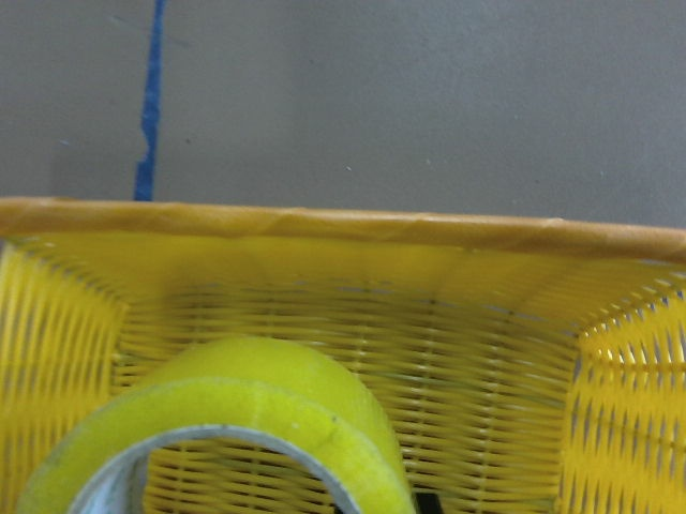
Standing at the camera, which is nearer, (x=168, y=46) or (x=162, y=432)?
(x=162, y=432)

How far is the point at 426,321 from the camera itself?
0.745 ft

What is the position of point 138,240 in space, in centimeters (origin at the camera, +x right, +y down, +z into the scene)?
(-7.9, -0.6, 19.0)

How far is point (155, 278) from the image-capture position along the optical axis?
0.226 m

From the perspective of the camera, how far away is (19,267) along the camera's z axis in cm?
19.8

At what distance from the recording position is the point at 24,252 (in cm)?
19.7

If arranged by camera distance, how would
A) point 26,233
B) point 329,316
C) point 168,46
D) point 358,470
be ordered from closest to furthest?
point 358,470 < point 26,233 < point 329,316 < point 168,46

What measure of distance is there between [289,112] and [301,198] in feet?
0.144

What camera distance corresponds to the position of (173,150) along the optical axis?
25.5 cm

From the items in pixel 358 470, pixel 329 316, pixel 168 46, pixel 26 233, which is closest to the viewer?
pixel 358 470

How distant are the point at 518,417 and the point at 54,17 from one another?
1.021 feet

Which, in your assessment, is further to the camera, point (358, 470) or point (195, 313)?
point (195, 313)

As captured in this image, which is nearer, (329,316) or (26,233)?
(26,233)

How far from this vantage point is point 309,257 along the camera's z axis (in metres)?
0.196

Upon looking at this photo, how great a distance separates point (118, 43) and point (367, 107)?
13.7 cm

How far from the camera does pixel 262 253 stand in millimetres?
195

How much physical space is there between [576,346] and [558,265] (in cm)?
5.9

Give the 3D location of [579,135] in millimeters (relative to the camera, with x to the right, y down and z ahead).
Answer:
(111, -57, 235)

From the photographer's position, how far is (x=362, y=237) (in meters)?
0.175

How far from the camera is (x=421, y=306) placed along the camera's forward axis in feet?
0.744

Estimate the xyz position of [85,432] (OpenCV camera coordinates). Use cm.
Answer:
(-5.6, 3.8, 10.6)

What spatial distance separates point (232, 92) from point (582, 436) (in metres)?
0.230

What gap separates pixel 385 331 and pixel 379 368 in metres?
0.017
